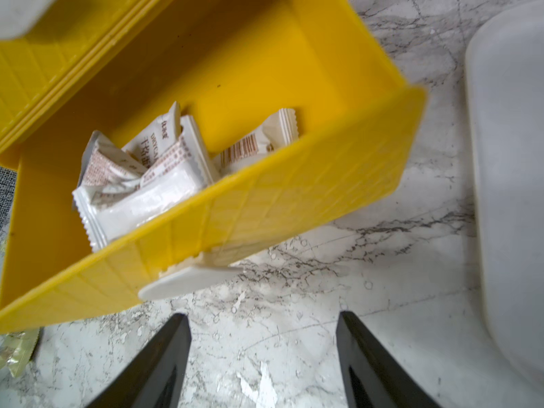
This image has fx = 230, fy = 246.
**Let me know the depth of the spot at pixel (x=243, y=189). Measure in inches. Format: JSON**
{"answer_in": 2.5}

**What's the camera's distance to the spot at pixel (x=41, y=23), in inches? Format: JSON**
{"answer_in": 3.2}

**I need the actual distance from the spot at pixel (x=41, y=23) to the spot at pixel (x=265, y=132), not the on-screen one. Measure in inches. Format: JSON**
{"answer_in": 4.0}

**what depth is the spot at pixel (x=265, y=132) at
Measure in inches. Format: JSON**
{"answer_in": 5.2}

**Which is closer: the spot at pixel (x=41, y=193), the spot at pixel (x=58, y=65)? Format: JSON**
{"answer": "spot at pixel (x=58, y=65)"}

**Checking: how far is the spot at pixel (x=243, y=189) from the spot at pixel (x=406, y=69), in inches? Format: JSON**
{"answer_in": 8.2}

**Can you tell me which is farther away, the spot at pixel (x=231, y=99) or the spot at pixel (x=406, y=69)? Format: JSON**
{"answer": "spot at pixel (x=406, y=69)"}

